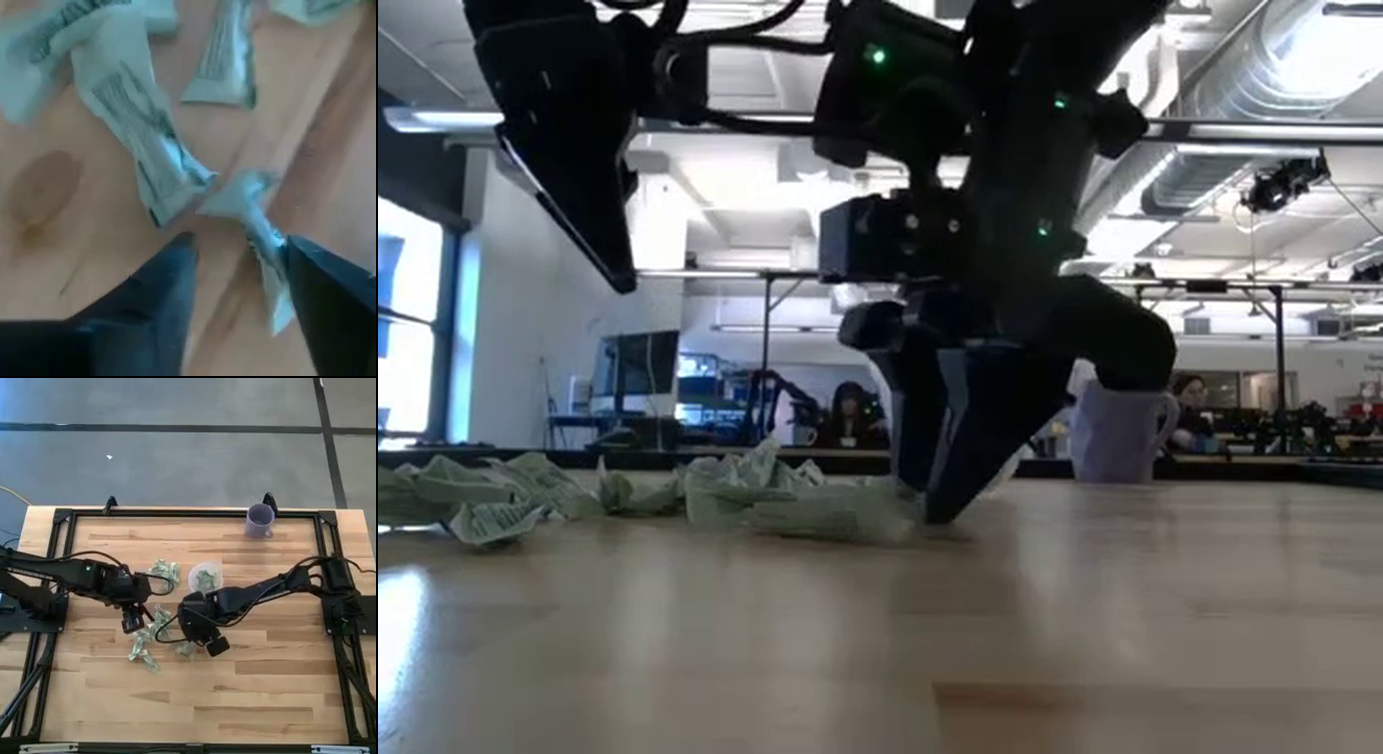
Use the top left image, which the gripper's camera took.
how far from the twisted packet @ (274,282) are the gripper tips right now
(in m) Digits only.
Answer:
0.014
